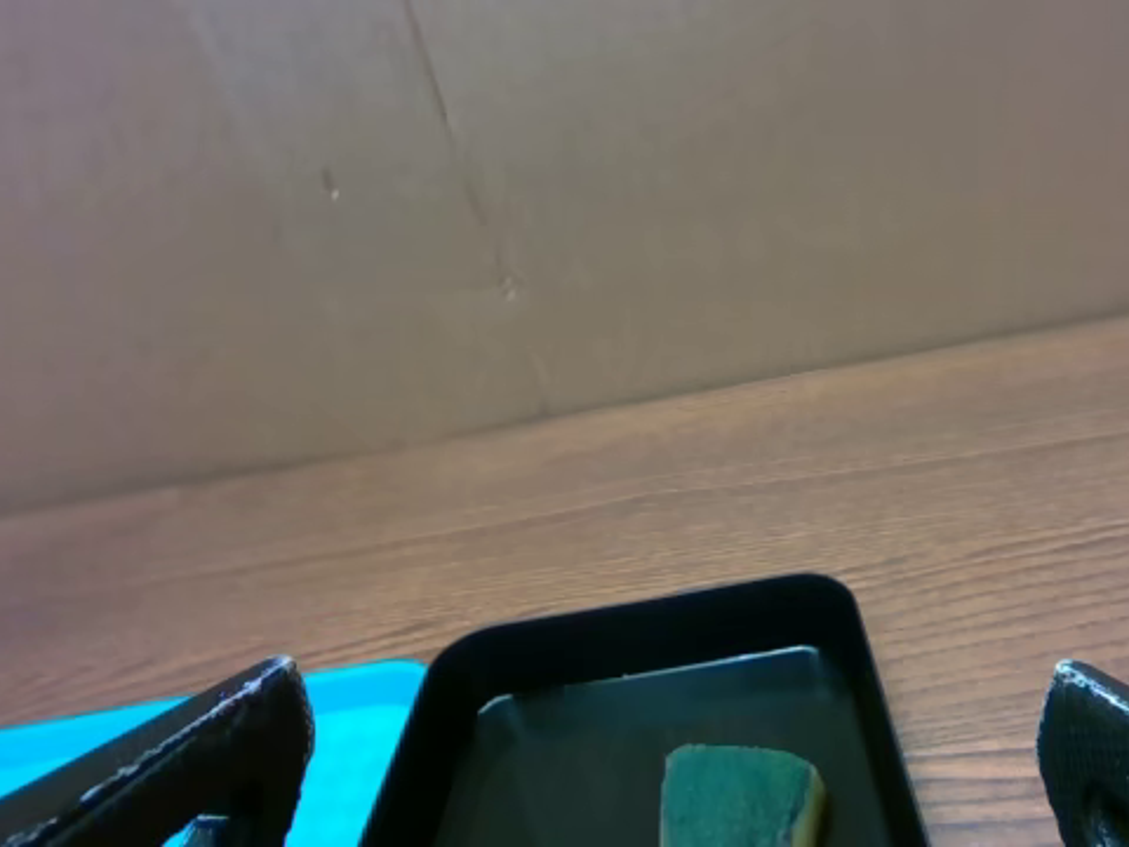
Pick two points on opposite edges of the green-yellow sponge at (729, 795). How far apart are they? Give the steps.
Real size ~ 5.6 cm
Edges: (662, 795), (826, 795)
Size in pixels = 826 - 662 = 164 px
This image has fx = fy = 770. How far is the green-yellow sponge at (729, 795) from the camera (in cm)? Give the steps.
Depth = focal length * real size / size in pixels = 770 * 5.6 / 164 = 26.3 cm
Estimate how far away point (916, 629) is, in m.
0.346
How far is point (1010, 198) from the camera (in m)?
0.565
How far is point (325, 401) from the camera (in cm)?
66.6
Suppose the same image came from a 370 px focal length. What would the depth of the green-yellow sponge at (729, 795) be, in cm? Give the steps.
Depth = focal length * real size / size in pixels = 370 * 5.6 / 164 = 12.6 cm
